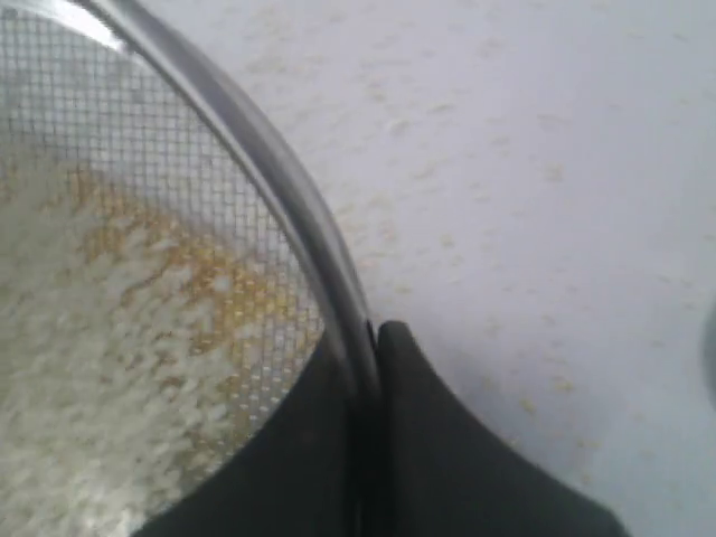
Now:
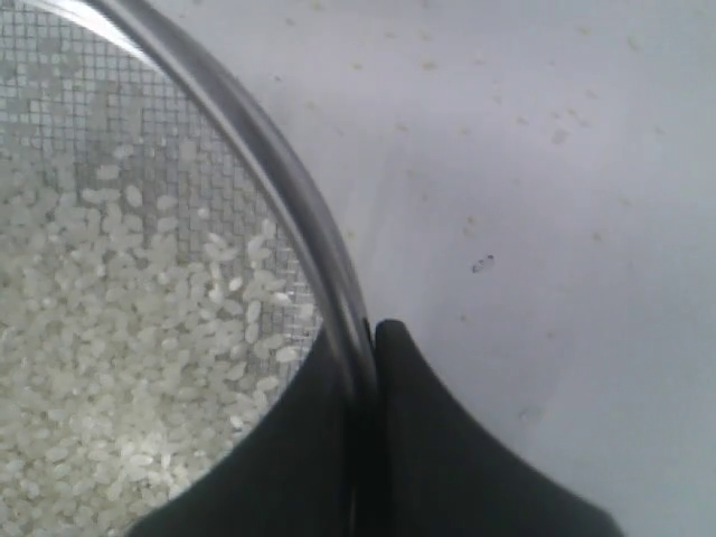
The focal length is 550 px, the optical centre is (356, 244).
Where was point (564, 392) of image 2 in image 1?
out of view
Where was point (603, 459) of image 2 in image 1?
out of view
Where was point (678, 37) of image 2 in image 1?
out of view
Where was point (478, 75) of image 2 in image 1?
out of view
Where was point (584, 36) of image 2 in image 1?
out of view
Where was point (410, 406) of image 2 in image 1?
on the gripper
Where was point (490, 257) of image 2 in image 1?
out of view
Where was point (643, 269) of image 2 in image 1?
out of view
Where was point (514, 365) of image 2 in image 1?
out of view
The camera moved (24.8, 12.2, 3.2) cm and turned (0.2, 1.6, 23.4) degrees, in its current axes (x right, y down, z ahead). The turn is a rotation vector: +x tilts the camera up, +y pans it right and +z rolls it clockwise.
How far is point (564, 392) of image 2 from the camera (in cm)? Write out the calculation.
Match in image 1: out of view, so can't triangulate
Estimated depth ~ 17.0 cm
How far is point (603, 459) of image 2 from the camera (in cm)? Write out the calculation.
Match in image 1: out of view, so can't triangulate
Estimated depth ~ 17.1 cm
